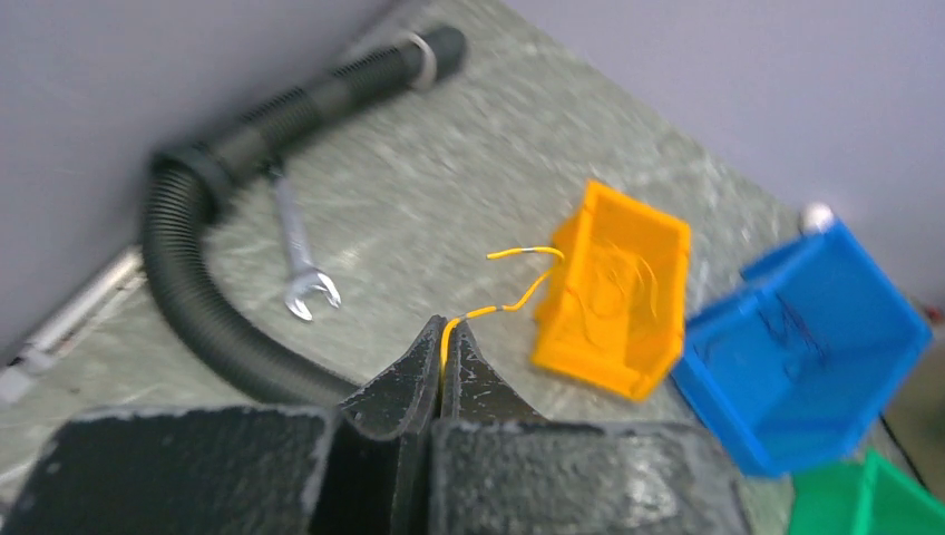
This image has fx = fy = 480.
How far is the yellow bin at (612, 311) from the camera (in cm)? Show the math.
Physical size ≈ 18.4 cm
Edges: (585, 380), (648, 206)
Size in pixels = sqrt((648 - 585)^2 + (380 - 206)^2) = 185 px
Distance from the camera = focal length * physical size / size in pixels = 480 * 18.4 / 185 = 47.7 cm
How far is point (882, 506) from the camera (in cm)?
49.4
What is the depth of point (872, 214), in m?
0.62
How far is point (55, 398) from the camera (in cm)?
34.8
